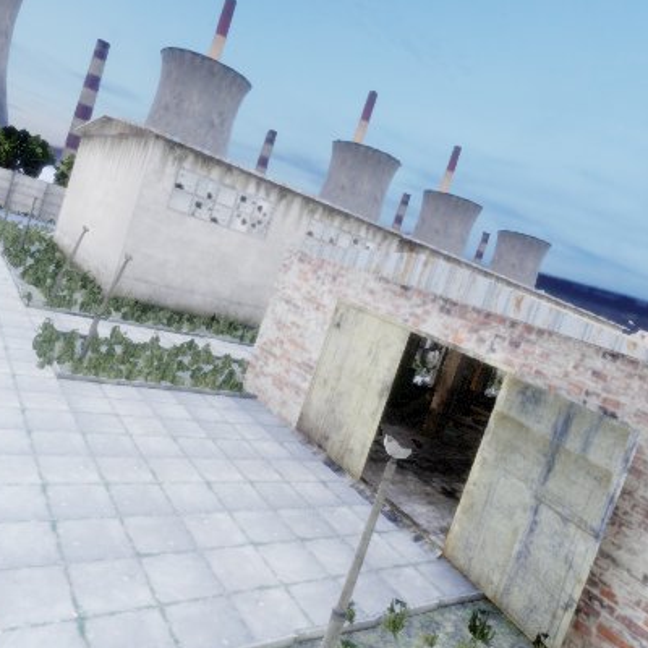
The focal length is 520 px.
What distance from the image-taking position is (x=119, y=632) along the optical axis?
6.29 metres

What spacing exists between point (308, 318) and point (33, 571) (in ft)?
32.5

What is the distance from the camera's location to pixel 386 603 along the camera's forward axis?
862 cm

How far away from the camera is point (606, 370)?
8910 millimetres

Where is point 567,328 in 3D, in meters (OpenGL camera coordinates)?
(4.32, -0.05, -9.27)

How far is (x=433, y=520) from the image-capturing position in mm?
12061

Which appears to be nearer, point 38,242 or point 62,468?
point 62,468

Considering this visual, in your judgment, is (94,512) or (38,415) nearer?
(94,512)

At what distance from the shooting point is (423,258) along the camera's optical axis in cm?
1211

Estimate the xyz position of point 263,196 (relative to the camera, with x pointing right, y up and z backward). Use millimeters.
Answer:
(-3179, 6694, -26751)

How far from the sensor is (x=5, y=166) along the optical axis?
166 feet

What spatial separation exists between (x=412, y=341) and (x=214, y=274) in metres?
11.0

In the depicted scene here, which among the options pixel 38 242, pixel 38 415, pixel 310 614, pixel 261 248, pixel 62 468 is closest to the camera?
pixel 310 614

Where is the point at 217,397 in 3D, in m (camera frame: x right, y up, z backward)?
(-3.21, -2.19, -15.74)

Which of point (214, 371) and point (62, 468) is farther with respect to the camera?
point (214, 371)

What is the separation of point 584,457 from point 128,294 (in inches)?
824

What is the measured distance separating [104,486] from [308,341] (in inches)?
292

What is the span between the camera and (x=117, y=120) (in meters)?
28.7

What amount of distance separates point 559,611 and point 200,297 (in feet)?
70.2

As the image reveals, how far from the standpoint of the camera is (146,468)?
10.2 m

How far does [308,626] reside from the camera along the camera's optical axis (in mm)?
7496

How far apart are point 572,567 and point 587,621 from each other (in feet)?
3.18

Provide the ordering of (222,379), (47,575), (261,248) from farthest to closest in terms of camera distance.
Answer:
(261,248) > (222,379) > (47,575)
